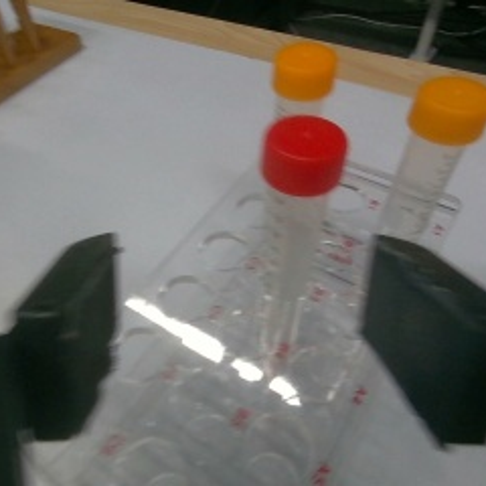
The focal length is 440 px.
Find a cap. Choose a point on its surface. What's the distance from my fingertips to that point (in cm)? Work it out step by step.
Where the fingertips would meet: at (232, 268), depth ≈ 11.2 cm
Cap: at (304, 140), depth ≈ 10.5 cm
Forward = object depth - fingertip depth = 10.5 - 11.2 = -0.7 cm
Right of the fingertips ≈ 1.7 cm
Down from the fingertips ≈ -3.1 cm
Total distance = √(forward² + right² + down²) = √((-0.7)² + 1.7² + (-3.1)²) = 3.6 cm
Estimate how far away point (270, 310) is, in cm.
14.1
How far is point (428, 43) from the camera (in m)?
1.46
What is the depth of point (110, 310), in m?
0.09
